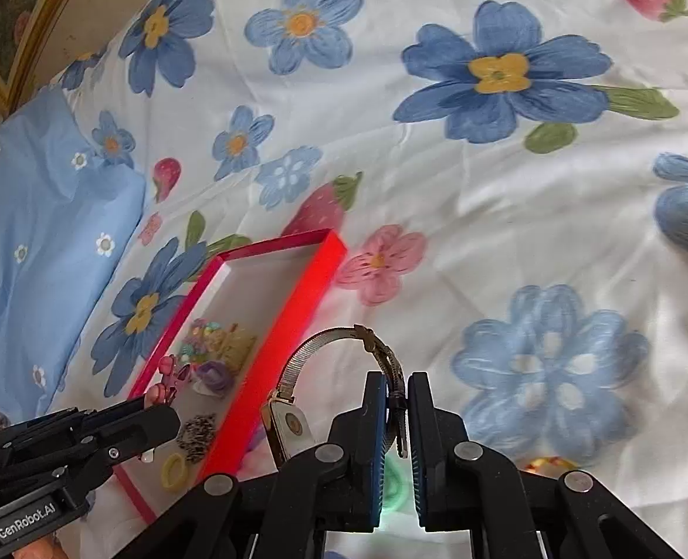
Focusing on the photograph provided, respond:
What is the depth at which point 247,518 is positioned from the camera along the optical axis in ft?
0.218

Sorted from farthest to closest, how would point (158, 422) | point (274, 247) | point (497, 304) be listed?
point (274, 247) → point (497, 304) → point (158, 422)

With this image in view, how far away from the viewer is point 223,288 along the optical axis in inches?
16.81

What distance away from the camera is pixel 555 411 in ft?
0.489

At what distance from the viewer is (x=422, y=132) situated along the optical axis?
0.379 meters

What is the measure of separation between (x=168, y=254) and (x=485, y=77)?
55.1cm

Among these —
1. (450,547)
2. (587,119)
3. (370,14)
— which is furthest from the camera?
(370,14)

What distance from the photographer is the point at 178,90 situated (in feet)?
1.812

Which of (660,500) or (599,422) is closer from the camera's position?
(660,500)

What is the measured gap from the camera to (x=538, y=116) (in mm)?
305

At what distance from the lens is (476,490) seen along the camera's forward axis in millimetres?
66

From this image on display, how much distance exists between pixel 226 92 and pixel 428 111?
0.354 metres

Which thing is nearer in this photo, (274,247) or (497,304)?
(497,304)

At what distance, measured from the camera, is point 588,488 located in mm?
55

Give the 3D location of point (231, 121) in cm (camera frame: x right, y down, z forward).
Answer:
(-20.3, -27.5, 57.2)

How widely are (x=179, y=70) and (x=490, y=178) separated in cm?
56.9

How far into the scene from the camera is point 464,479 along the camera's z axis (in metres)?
0.071

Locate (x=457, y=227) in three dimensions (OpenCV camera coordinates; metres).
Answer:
(0.086, -0.040, 0.262)

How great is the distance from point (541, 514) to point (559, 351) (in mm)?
131

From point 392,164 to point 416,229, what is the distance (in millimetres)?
112

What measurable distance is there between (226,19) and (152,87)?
21.9 cm

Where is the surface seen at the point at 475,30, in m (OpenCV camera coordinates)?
(0.163, -0.336, 0.375)

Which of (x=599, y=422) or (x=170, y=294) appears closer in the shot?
(x=599, y=422)
